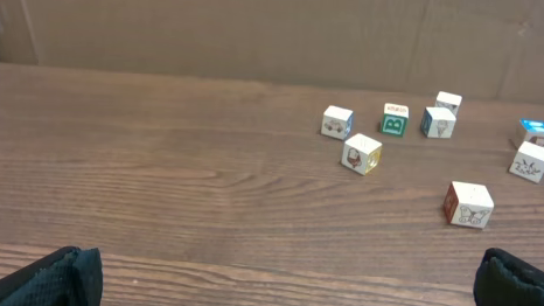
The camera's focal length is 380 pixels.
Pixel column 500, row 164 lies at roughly 17.2 in from the camera.
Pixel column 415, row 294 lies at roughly 11.2 in from the camera.
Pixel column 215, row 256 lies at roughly 12.0 in from the camera.
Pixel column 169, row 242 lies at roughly 12.4 in from the camera.
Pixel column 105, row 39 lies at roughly 24.2 in from the camera.
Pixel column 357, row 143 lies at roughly 16.0 in from the camera.
